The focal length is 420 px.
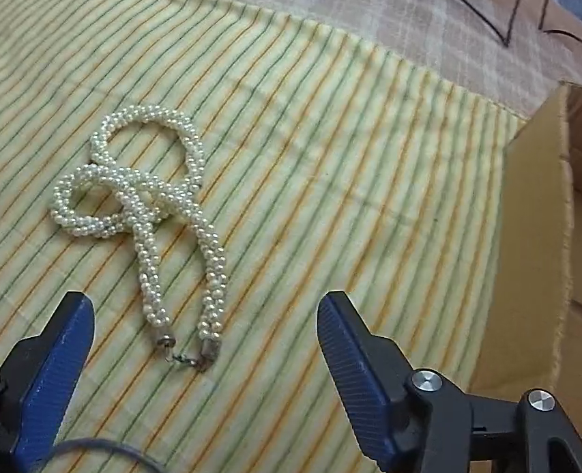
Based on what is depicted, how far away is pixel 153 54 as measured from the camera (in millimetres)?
208

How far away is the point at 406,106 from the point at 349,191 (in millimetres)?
71

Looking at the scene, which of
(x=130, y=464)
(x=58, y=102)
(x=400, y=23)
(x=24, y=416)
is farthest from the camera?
(x=400, y=23)

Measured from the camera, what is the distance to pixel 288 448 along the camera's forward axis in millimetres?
147

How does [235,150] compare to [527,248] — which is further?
[235,150]

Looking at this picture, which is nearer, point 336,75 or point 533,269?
point 533,269

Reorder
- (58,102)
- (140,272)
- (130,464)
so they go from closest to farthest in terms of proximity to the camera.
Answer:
(130,464) → (140,272) → (58,102)

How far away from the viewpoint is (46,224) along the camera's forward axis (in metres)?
0.160

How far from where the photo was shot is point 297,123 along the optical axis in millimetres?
207

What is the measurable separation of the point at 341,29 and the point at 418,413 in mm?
226

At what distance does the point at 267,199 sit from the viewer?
0.187m

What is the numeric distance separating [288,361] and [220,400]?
0.030 m

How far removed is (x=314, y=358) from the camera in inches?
6.42

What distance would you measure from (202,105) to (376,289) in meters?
0.122

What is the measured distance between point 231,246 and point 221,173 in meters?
0.036

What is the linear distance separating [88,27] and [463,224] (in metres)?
0.240

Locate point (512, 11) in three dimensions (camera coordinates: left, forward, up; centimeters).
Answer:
(-22.5, 32.1, 20.1)

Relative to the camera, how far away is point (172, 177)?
182mm

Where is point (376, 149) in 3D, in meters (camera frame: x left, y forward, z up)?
(-0.045, 0.210, 0.043)

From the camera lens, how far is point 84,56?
0.199 metres

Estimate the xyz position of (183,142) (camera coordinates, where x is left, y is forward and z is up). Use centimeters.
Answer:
(5.0, 19.1, 4.4)

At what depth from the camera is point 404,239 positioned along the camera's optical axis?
0.192 metres
